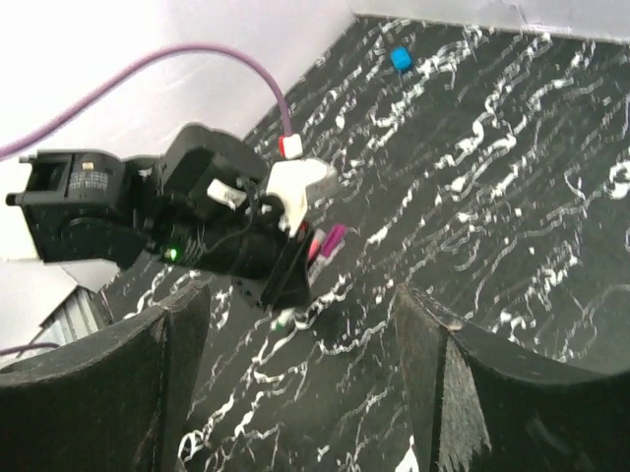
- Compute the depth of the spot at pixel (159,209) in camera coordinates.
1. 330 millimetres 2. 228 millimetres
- 1
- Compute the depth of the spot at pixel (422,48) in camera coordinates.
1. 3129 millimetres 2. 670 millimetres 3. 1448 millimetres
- 2
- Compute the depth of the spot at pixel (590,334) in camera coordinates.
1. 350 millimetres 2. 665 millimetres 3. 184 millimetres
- 1
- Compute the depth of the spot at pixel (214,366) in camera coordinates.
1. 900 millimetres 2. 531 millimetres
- 2
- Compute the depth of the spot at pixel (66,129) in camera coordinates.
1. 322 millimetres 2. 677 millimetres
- 2
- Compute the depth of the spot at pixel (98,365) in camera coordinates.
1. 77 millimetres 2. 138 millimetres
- 1
